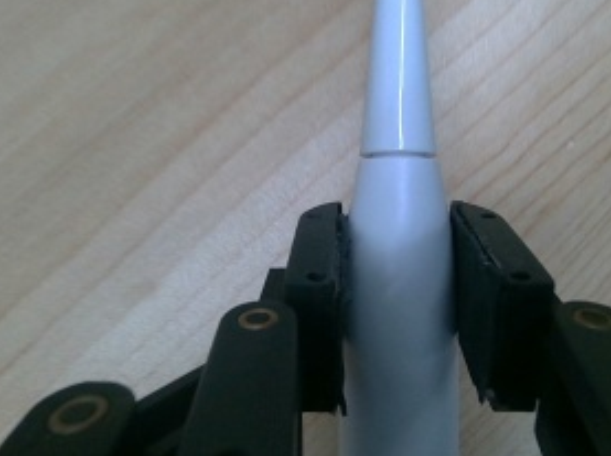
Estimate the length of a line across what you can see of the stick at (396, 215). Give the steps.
Actual size ≈ 1.9 cm
Opposite edges: (349, 215), (446, 215)
Size in pixels = 446 − 349 = 97 px
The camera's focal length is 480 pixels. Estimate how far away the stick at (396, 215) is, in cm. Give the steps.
Depth = focal length × actual size / size in pixels = 480 × 1.9 / 97 = 9.4 cm
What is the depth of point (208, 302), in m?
0.121
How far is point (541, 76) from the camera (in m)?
0.122
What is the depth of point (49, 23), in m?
0.127
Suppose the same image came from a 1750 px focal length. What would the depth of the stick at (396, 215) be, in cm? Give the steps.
Depth = focal length × actual size / size in pixels = 1750 × 1.9 / 97 = 34.3 cm
